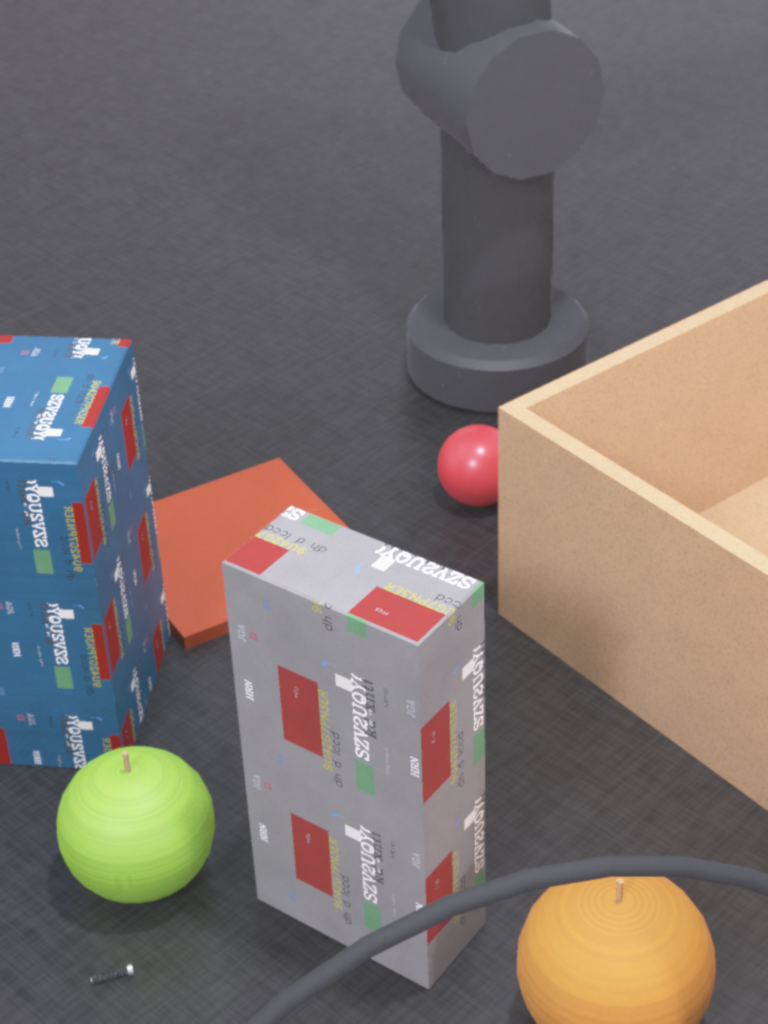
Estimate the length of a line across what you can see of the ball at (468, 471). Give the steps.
Physical size ≈ 4.0 cm
Opposite edges: (468, 426), (468, 504)
Size in pixels = 504 − 426 = 78 px
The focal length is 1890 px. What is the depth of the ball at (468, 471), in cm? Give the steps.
Depth = focal length × physical size / size in pixels = 1890 × 4.0 / 78 = 96.9 cm
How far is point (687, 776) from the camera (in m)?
0.828
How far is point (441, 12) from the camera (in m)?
0.961
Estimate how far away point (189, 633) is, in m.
0.908
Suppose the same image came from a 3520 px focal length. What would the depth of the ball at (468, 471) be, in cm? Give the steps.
Depth = focal length × physical size / size in pixels = 3520 × 4.0 / 78 = 180.5 cm
